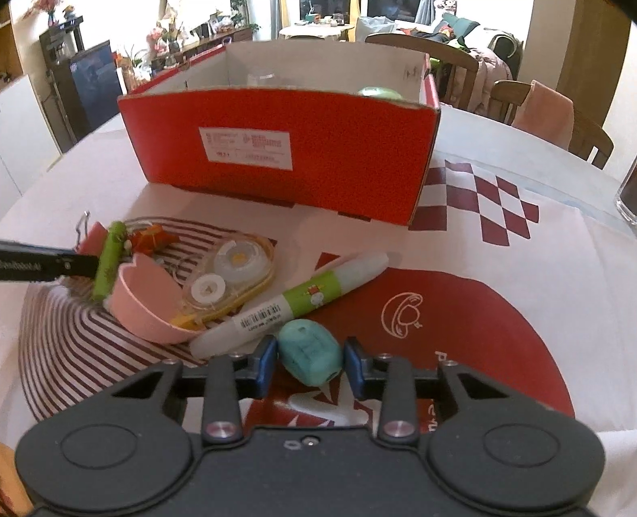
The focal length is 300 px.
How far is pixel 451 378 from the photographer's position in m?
0.077

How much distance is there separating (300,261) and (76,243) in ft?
0.778

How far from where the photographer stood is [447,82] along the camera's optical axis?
1.360m

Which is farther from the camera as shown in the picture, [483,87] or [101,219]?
[483,87]

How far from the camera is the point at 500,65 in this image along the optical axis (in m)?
1.216

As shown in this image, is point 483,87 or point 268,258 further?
point 483,87

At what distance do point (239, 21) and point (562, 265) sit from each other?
15.270 ft

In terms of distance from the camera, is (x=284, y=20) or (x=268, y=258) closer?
(x=268, y=258)

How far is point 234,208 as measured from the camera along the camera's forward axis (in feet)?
0.848

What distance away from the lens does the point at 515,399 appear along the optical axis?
2.30 inches

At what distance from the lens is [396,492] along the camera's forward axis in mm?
38

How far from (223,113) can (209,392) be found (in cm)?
19.7

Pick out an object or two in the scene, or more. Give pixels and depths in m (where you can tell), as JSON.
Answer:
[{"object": "glass", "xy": [631, 191]}, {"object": "green-and-white pen", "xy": [294, 300], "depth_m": 0.180}, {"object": "correction tape", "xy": [232, 276], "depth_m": 0.195}, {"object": "pink cup", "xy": [144, 304]}]

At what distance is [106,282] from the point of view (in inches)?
7.60

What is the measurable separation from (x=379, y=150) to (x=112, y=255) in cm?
22.4

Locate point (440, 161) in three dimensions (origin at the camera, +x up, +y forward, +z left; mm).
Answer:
(109, 303, -136)

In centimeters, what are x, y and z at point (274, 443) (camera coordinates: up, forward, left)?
(-3.7, 5.1, 0.9)

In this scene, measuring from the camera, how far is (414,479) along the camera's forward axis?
4.0cm
